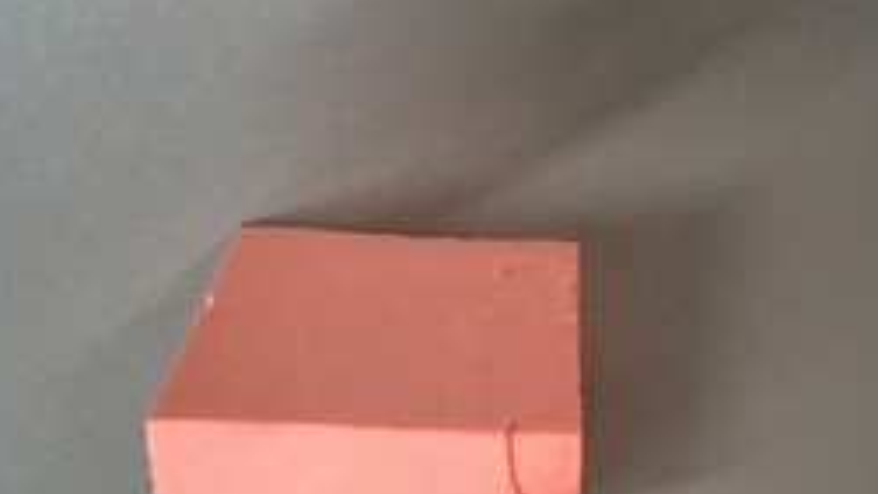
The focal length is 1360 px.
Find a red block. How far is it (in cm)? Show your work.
Pixel: (369, 408)
Edges: (154, 481), (577, 491)
Span in the image = √((577 - 154)² + (491 - 481)²) = 423 px
True span ≈ 6.2 cm
Distance = focal length × true span / span in the image = 1360 × 6.2 / 423 = 19.9 cm
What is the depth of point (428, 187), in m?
0.243
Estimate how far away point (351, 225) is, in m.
0.246
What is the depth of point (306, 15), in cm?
23.1
